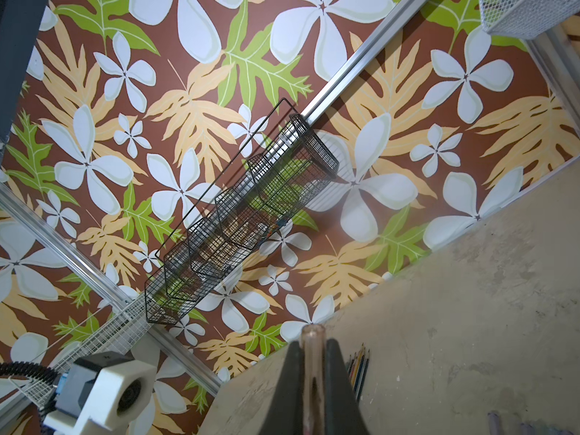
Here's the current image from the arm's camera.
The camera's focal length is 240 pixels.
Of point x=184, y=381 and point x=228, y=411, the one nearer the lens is point x=228, y=411.
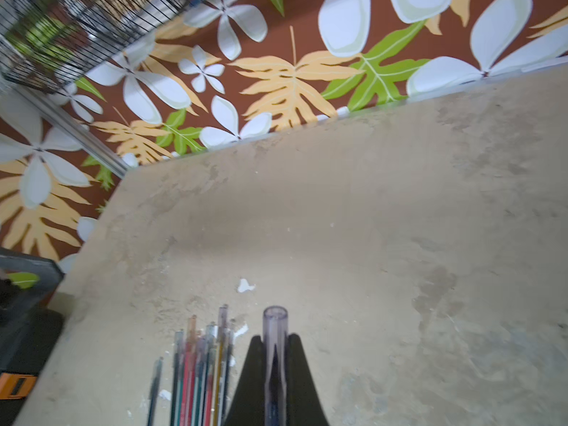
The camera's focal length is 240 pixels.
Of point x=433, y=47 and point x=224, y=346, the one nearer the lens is point x=224, y=346.
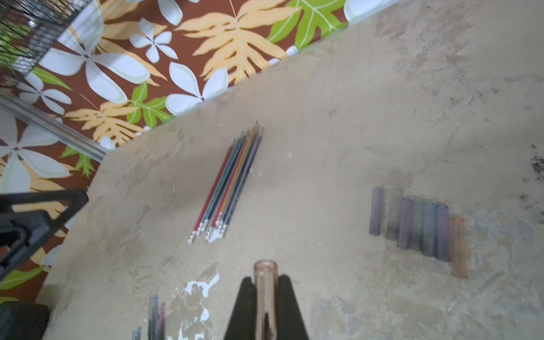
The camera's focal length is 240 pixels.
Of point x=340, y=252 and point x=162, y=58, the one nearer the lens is point x=340, y=252.
